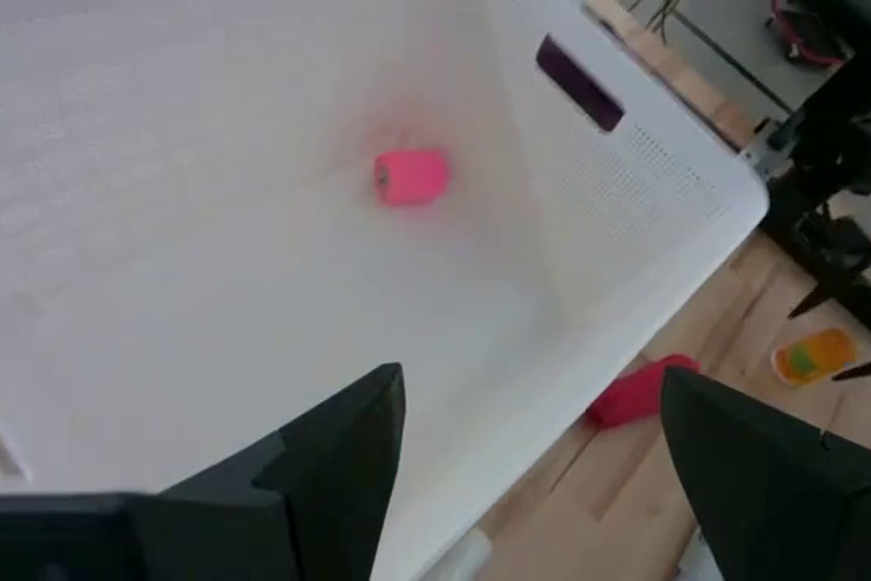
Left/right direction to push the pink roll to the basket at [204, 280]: left.
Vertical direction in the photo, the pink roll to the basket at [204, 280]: down.
